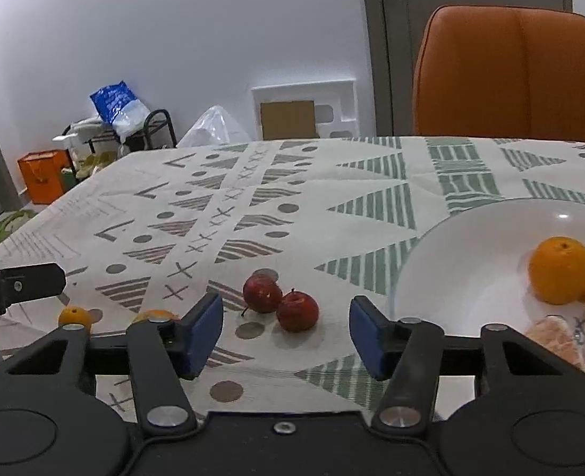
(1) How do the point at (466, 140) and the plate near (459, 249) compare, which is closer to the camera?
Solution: Pretty sure it's the plate near (459, 249).
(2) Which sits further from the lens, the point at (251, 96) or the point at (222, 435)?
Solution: The point at (251, 96), by depth.
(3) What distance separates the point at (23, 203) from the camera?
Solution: 234.9 centimetres.
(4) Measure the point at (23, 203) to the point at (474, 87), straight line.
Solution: About 284.0 centimetres apart.
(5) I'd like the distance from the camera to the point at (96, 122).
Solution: It's roughly 181.6 centimetres from the lens.
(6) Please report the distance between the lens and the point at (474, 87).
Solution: Looks like 58.9 centimetres.
